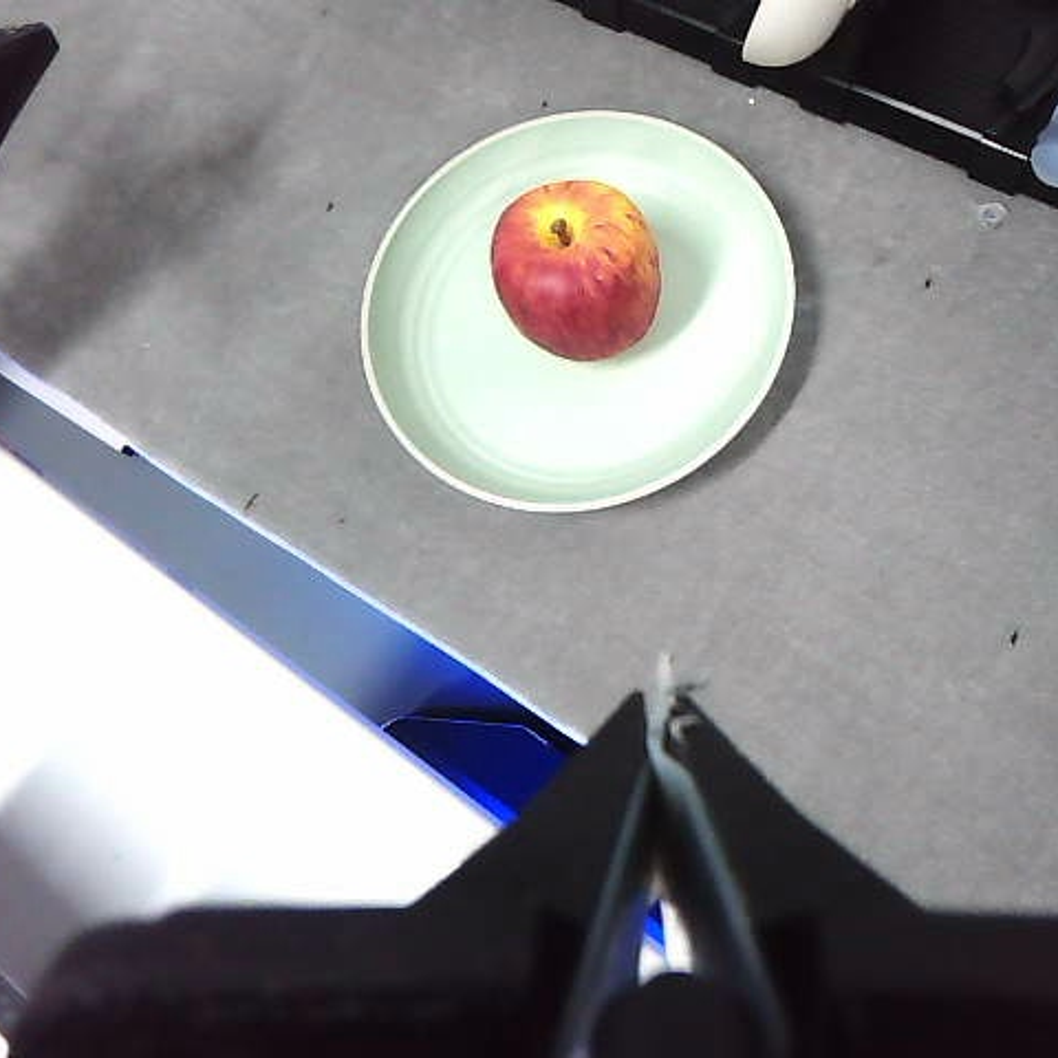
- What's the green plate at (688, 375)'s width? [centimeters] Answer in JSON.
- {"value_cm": 19.9}
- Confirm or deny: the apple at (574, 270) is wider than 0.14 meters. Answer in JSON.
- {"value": false}
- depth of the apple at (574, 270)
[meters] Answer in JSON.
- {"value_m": 0.399}
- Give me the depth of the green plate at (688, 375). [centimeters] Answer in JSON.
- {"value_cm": 45.2}
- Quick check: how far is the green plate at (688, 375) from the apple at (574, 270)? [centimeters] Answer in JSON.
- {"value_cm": 7.9}
